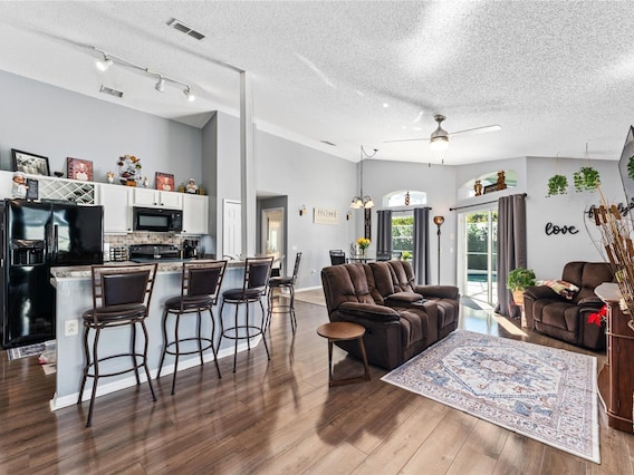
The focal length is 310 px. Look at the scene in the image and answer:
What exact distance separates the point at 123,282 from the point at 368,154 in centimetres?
626

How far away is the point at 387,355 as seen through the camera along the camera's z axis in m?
3.02

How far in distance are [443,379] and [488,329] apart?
212cm

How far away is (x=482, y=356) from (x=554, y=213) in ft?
10.9

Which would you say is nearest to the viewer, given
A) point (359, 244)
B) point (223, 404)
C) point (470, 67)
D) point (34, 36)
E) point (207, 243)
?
point (223, 404)

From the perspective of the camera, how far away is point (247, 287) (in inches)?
133

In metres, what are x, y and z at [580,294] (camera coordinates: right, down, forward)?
(3.72, 0.81, 4.17)

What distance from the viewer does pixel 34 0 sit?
2922 mm

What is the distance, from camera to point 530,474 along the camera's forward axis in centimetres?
169

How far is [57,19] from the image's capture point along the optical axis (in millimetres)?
3178

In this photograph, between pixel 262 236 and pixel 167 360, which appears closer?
pixel 167 360

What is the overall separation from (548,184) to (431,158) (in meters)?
2.37

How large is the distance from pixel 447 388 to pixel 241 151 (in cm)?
386

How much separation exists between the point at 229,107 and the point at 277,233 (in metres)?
3.51

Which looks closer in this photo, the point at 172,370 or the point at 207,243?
the point at 172,370

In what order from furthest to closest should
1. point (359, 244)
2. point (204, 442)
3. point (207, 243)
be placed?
point (359, 244) → point (207, 243) → point (204, 442)

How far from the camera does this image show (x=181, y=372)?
10.0ft

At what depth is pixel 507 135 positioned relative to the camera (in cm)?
449

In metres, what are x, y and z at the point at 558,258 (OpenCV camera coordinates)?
(4.14, 0.35, 5.09)

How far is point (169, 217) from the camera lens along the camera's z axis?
5423mm

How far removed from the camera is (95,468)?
1.80 meters

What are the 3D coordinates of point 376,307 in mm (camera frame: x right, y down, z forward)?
(622, 722, 3153)
